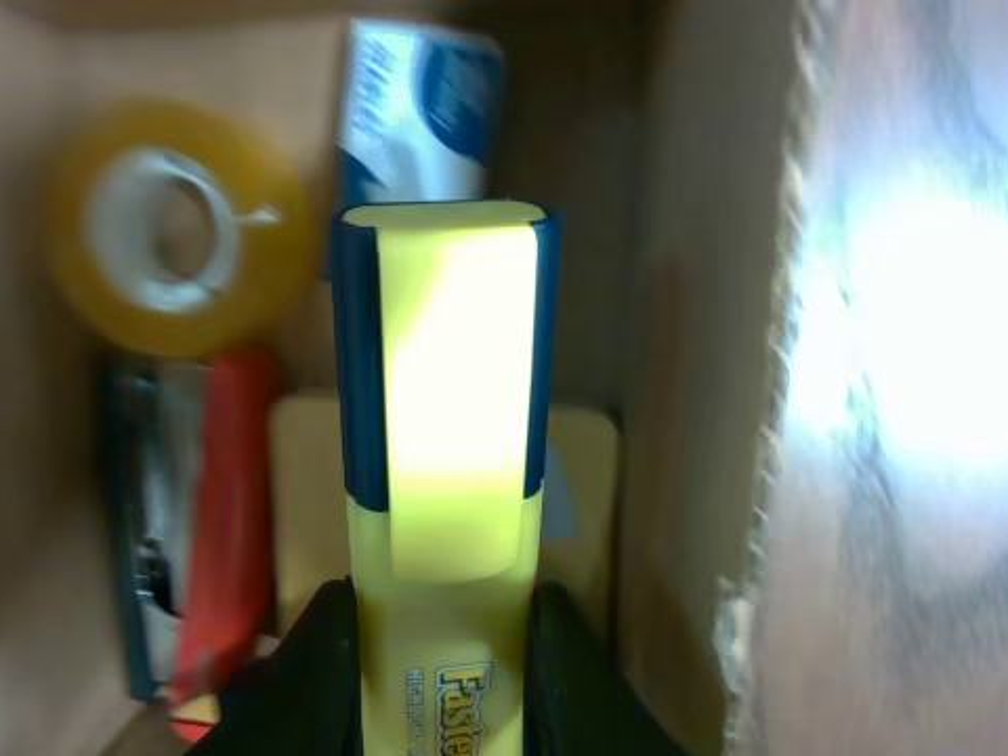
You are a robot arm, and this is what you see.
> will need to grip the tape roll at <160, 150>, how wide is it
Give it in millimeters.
Looks like 57 millimeters.
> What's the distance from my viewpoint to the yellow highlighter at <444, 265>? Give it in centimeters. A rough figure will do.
7 centimeters.
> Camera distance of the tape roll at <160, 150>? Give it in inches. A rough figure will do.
It's about 6 inches away.
